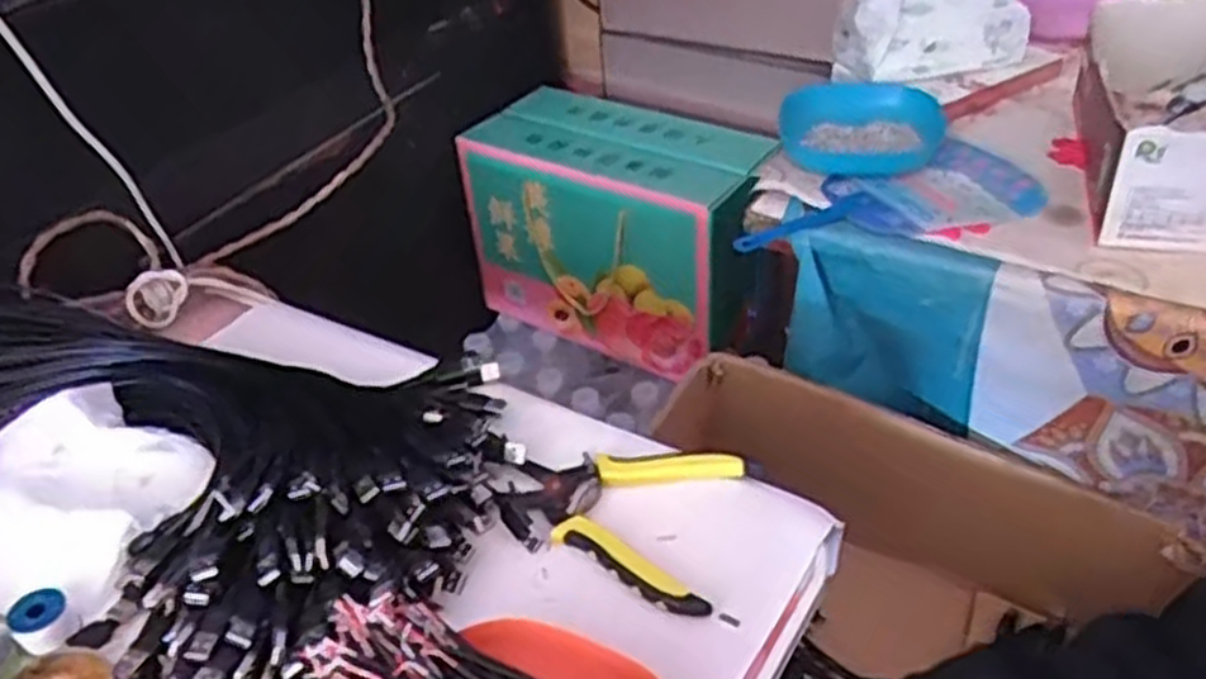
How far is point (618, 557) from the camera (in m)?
0.575
